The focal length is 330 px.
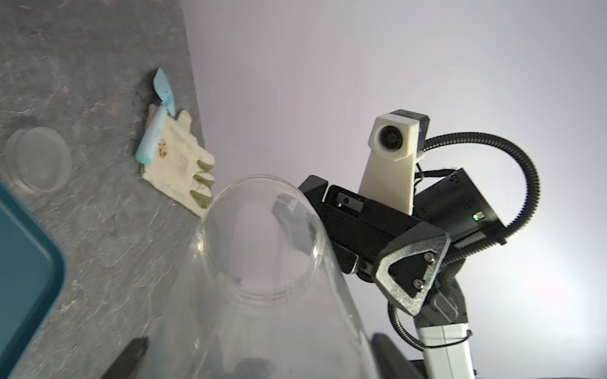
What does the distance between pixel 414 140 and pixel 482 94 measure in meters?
0.57

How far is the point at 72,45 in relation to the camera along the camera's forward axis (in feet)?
1.15

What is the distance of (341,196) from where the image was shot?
306mm

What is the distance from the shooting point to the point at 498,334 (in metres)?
0.86

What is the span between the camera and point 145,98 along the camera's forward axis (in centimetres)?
49.7

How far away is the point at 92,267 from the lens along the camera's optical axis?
36.2 cm

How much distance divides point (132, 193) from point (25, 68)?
204 mm

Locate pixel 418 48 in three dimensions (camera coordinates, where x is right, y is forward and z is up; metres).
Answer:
(0.236, 0.727, 0.280)

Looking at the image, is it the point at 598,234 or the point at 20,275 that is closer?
the point at 20,275

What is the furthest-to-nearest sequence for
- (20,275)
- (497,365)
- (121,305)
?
(497,365), (121,305), (20,275)

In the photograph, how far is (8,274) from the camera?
0.844 feet

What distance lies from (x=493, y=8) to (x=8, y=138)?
2.741 ft

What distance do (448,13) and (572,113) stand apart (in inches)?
12.02

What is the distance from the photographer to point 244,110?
77.4cm

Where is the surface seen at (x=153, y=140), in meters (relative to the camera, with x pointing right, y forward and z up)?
(-0.234, 0.473, 0.072)

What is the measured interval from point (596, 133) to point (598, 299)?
33.4cm

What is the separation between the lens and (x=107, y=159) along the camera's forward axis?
1.309 feet

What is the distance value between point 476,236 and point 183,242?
18.47 inches

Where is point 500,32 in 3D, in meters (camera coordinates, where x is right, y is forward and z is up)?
(0.385, 0.712, 0.296)

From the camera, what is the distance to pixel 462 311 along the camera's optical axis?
0.38 m

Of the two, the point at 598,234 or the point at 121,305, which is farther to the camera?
the point at 598,234

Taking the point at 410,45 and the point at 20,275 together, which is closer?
the point at 20,275

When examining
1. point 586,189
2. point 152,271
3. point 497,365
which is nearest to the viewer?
point 152,271
